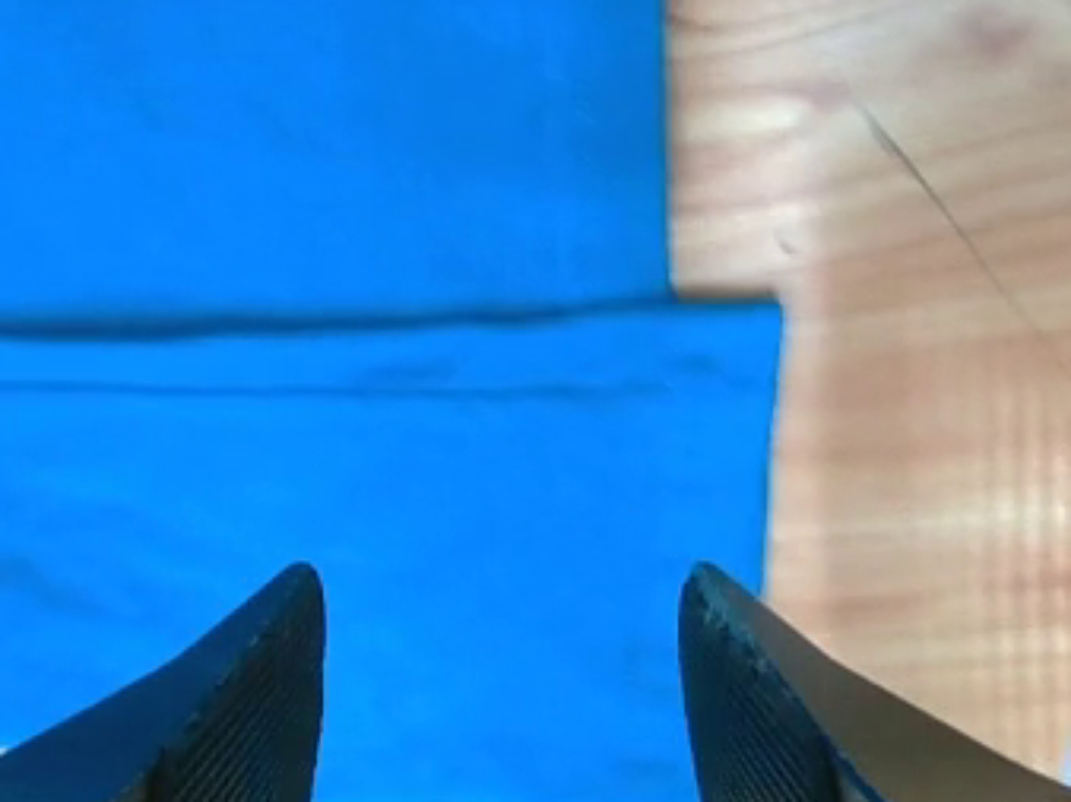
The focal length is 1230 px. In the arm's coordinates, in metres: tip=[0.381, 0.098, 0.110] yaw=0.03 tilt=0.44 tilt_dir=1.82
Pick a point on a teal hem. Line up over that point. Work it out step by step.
Teal hem: at (147, 527)
Going straight down, the gripper lands at: (557, 333)
Offset right in the image ≈ -0.085 m
Offset up in the image ≈ -0.045 m
Image right, in the arm's axes = (cos(yaw), sin(yaw)) = (cos(0.03), sin(0.03)) = (1.000, 0.030)
Image up, in the arm's axes = (-sin(yaw), cos(yaw)) = (-0.030, 1.000)
Move = offset right * image right + offset up * image up = -0.085 * (1.000, 0.030) + (-0.045) * (-0.030, 1.000) = (-0.084, -0.048) m
Target = tip + move = (0.381, 0.098) + (-0.084, -0.048) = (0.297, 0.050) m
Length of the move = sqrt((-0.084)^2 + (-0.048)^2) = 0.097 m
Lined up before the move (within 0.02 m)? 0.097 >= 0.02, so no
